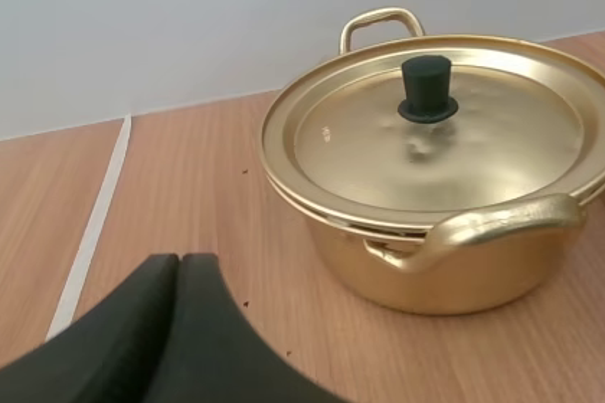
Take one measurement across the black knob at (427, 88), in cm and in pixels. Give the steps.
Actual size ~ 3.2 cm
Edge pixels: (427, 55), (427, 123)
Size in the image = 123 - 55 = 68 px
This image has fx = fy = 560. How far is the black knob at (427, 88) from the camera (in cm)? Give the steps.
Depth = focal length * actual size / size in the image = 560 * 3.2 / 68 = 26.4 cm
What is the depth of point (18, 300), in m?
0.332
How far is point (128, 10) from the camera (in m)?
0.455
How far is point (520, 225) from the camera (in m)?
0.182
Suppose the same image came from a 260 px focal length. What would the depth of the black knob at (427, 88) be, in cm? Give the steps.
Depth = focal length * actual size / size in the image = 260 * 3.2 / 68 = 12.2 cm
